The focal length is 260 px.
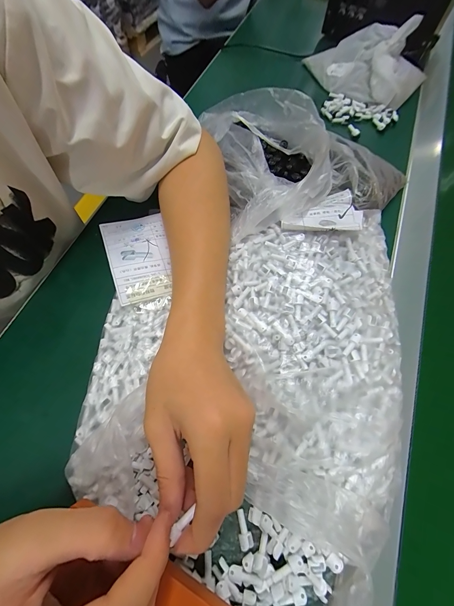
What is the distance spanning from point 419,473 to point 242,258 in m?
1.271

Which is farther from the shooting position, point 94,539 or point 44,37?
point 44,37

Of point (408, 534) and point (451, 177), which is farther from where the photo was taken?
point (451, 177)

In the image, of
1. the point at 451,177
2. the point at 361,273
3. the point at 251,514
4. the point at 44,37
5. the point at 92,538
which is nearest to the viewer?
the point at 92,538

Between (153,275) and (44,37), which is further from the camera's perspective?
(153,275)

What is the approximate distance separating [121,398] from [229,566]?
148 millimetres

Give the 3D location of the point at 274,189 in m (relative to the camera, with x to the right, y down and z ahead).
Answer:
(0.051, -0.121, 0.278)

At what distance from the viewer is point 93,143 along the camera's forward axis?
20.7 cm

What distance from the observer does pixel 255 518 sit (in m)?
0.196

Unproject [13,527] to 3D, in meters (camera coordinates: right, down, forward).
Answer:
(-0.106, 0.111, 0.128)

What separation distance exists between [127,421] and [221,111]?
379mm

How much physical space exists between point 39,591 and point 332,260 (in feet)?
0.930

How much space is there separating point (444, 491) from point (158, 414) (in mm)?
1321

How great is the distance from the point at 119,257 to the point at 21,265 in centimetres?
8.9

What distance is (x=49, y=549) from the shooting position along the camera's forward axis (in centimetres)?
12.0

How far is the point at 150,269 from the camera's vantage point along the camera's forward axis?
26.2cm

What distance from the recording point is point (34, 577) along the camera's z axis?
0.383 feet

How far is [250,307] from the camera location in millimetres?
241

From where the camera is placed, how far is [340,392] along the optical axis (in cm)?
21.4

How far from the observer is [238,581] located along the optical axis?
0.182 meters

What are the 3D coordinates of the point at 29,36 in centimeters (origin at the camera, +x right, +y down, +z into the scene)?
(-11.6, -15.6, 15.2)

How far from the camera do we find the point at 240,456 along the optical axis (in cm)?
15.1

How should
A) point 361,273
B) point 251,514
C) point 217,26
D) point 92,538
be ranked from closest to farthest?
1. point 92,538
2. point 251,514
3. point 361,273
4. point 217,26
